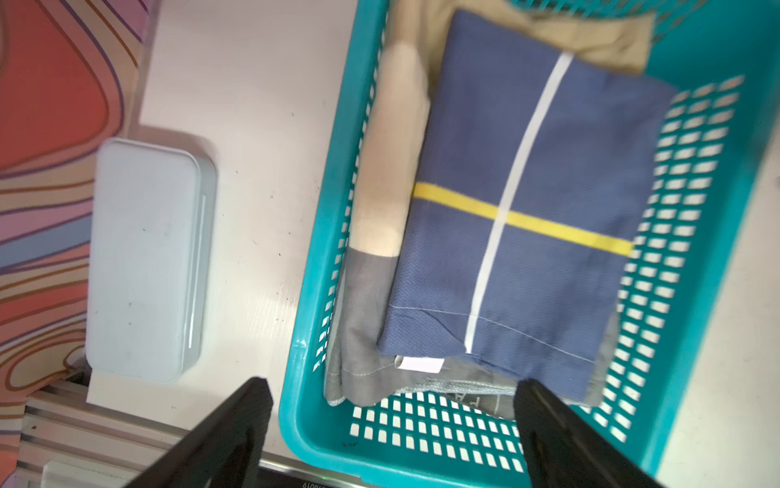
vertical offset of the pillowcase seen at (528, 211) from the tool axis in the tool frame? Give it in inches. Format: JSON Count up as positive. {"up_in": 0.7}
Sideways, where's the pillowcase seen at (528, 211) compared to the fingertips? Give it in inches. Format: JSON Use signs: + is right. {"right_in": 3.9}
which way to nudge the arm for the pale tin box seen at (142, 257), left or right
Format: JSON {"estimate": "left"}
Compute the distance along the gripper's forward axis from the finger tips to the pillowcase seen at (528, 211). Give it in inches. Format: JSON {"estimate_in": 4.7}
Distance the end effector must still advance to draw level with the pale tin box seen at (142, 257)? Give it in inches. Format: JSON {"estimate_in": 5.7}
